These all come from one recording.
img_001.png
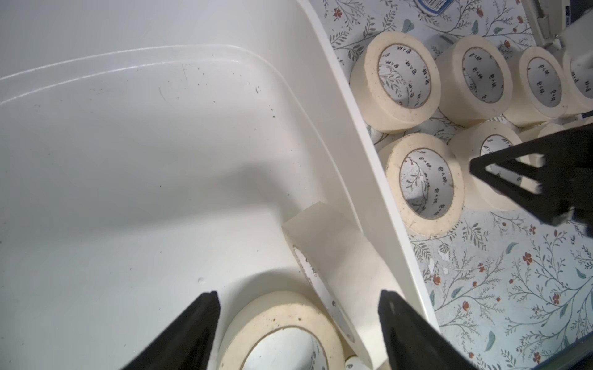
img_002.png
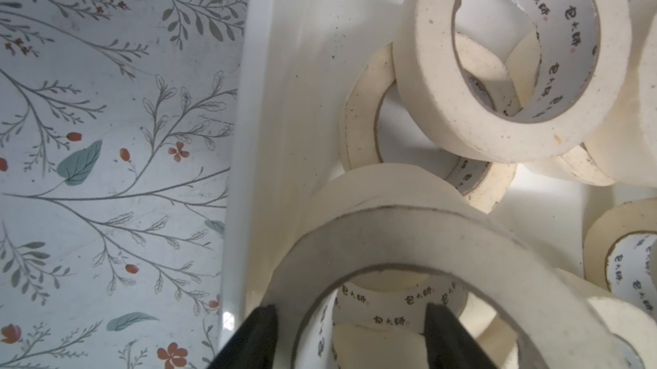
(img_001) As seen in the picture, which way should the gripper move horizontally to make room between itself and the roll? left
